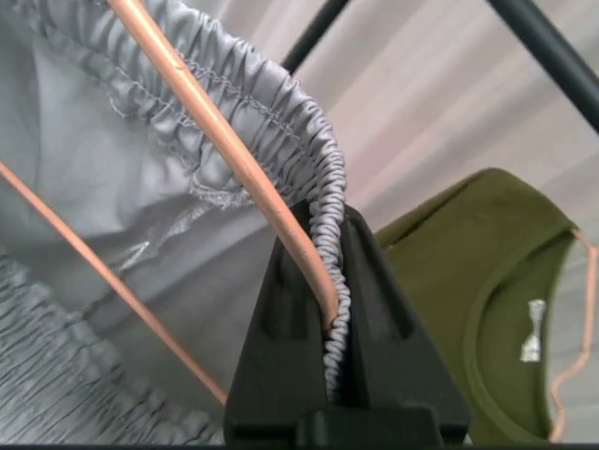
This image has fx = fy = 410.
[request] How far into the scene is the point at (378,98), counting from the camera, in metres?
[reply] 1.16 metres
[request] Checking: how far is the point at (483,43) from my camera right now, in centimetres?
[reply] 94 centimetres
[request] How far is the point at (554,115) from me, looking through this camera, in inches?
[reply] 35 inches
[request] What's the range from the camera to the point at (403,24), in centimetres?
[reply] 105 centimetres
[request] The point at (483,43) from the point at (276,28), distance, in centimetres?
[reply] 64 centimetres
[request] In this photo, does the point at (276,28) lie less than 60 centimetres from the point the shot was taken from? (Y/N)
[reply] N
